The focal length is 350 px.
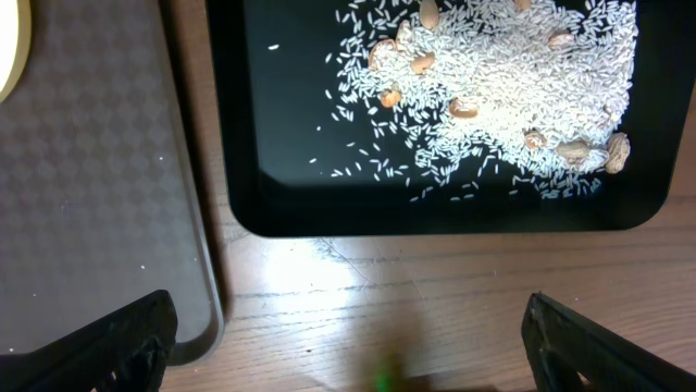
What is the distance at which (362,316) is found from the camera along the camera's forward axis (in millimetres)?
290

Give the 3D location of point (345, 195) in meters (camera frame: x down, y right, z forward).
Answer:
(0.001, 0.000, 0.258)

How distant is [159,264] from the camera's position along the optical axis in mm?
275

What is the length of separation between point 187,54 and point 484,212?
23.1cm

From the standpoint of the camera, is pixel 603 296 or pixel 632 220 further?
pixel 603 296

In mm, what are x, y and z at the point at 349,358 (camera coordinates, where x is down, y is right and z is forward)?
(141, 4, 302)

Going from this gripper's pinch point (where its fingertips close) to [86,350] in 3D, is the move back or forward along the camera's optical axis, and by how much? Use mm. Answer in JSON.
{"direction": "back", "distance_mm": 28}

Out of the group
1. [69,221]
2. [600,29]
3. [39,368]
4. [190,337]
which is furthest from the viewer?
[190,337]

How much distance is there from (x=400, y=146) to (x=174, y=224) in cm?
17.8

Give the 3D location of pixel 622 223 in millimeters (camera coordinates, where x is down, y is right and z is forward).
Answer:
(19, 180, 226)

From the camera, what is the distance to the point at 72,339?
7.0 cm

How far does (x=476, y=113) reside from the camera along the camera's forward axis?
236mm

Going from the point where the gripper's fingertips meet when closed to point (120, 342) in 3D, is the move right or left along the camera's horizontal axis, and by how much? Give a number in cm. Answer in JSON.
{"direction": "left", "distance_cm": 4.7}

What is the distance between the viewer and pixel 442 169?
0.251 metres

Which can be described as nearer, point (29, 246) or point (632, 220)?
point (632, 220)

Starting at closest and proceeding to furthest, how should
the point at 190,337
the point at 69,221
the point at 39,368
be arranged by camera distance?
1. the point at 39,368
2. the point at 69,221
3. the point at 190,337

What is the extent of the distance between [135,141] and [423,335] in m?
0.269

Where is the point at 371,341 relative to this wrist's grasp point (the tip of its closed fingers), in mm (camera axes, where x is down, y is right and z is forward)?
(89, 23, 202)

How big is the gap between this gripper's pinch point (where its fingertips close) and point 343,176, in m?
0.166

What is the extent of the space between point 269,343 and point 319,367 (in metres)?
0.049

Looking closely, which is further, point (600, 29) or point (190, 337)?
point (190, 337)

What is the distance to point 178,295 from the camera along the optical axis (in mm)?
282

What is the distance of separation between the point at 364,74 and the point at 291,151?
0.072 m

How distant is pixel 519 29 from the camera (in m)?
0.223

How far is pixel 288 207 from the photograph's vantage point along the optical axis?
0.852 ft

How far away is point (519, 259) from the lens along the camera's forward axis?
274 millimetres

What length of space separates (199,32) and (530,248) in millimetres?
283
